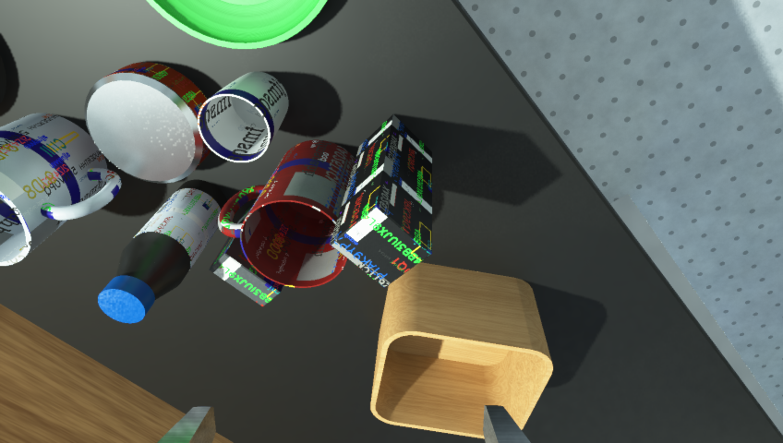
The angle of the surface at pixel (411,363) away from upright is 0 degrees.
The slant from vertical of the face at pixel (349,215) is 0 degrees.
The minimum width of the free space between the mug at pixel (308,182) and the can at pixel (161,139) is 3.4 cm.
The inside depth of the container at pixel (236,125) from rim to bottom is 5.2 cm.
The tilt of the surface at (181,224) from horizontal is 90 degrees.
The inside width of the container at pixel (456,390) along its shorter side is 11.4 cm.
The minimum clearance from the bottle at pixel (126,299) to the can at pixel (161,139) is 1.4 cm.
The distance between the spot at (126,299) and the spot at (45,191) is 10.7 cm.
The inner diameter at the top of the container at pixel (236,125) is 4.5 cm.
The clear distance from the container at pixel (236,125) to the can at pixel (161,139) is 1.5 cm.
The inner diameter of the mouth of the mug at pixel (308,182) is 7.0 cm.
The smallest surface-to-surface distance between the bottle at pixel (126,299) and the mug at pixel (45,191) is 3.0 cm.
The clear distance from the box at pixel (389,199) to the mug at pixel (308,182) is 1.0 cm.
